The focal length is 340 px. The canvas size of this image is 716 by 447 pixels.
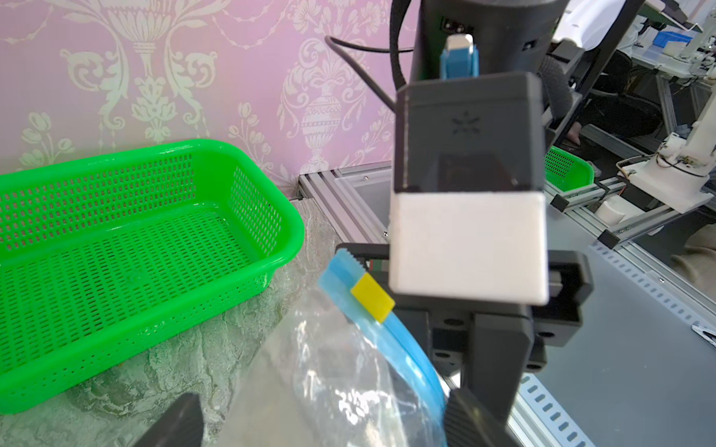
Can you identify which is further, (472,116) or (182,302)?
(182,302)

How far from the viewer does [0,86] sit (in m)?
0.353

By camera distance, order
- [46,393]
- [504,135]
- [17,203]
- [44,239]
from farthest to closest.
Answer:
[44,239], [17,203], [46,393], [504,135]

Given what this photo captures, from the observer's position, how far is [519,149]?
0.237ft

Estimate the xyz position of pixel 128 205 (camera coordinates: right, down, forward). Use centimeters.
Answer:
(-33.4, -2.5, 47.1)

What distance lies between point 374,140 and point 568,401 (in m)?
0.509

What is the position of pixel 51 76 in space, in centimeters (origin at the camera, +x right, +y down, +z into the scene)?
(-36.7, -16.6, 37.3)

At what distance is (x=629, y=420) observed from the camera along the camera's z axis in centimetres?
46.7

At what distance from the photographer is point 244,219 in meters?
0.517

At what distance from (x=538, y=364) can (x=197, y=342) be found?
1.173 ft

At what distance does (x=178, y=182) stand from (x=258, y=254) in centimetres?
16.6

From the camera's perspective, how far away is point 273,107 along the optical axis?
0.558 m

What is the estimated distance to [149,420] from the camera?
32.7 centimetres

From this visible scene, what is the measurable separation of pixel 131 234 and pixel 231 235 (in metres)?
0.140

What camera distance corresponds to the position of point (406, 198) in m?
0.076

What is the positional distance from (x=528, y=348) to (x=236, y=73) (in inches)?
19.73

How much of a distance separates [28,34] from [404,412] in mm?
512

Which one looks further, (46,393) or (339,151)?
(339,151)

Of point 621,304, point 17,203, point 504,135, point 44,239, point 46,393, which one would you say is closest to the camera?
point 504,135

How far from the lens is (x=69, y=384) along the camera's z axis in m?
0.313

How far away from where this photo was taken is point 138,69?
41.9cm

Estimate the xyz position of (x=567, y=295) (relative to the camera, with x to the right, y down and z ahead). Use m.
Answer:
(0.083, 0.026, 0.148)
